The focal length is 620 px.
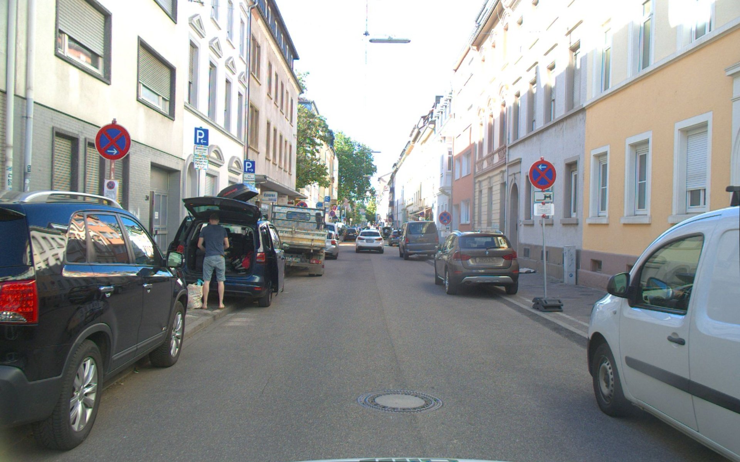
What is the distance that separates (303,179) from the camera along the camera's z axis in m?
57.4

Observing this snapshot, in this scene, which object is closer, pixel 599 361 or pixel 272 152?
pixel 599 361

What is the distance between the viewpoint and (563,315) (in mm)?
11540

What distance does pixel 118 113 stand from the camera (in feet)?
46.8

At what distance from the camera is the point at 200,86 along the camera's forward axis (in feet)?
70.0

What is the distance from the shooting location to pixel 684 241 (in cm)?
442

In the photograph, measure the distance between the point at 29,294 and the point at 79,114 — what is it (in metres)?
9.71

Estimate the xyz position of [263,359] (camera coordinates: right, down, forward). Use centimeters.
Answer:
(-134, 149, 737)

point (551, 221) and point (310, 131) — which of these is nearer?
point (551, 221)

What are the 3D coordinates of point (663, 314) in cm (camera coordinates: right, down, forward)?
(213, 62, 462)

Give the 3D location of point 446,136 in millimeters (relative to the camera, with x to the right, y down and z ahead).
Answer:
(4902, -6021, 43209)

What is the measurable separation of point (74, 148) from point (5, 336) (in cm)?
981

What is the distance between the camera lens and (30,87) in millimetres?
10298

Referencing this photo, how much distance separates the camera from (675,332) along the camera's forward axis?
4.36 metres

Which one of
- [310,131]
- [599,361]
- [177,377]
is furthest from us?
[310,131]

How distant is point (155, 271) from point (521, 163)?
20.5m

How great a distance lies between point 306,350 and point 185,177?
13373 mm

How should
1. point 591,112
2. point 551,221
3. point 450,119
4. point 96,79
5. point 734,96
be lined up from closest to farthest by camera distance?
point 734,96 → point 96,79 → point 591,112 → point 551,221 → point 450,119

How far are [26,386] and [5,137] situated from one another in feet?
25.3

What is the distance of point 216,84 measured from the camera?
78.2 feet

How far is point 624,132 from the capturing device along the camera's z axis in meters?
15.1

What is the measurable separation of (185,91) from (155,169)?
9.83ft
